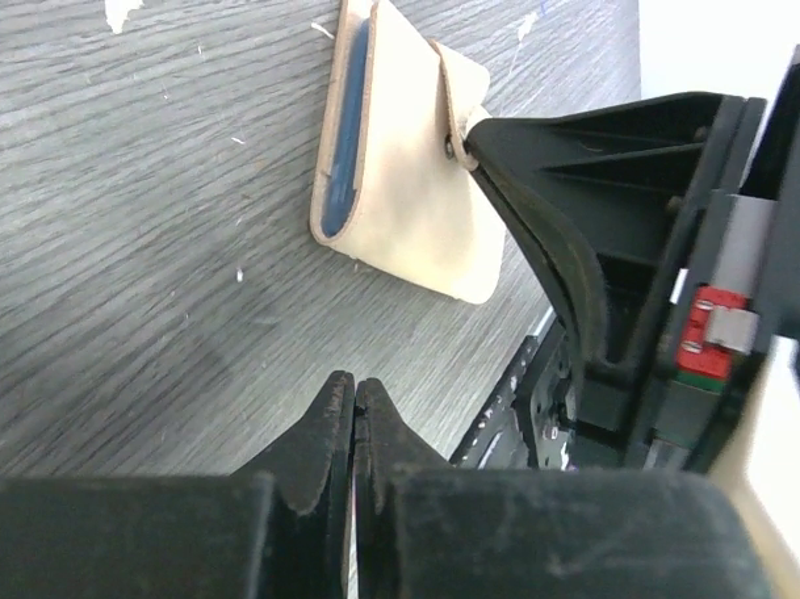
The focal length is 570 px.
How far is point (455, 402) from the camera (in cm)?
24.9
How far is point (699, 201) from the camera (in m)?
0.132
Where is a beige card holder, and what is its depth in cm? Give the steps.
Location: (421, 229)
Edge pixels: (399, 276), (436, 42)
Size in the image = sqrt((436 - 399)**2 + (276 - 42)**2) = 237 px
Real size ~ 8.3 cm
Depth = focal length * real size / size in the image = 570 * 8.3 / 237 = 20.0 cm
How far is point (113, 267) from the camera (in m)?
0.116
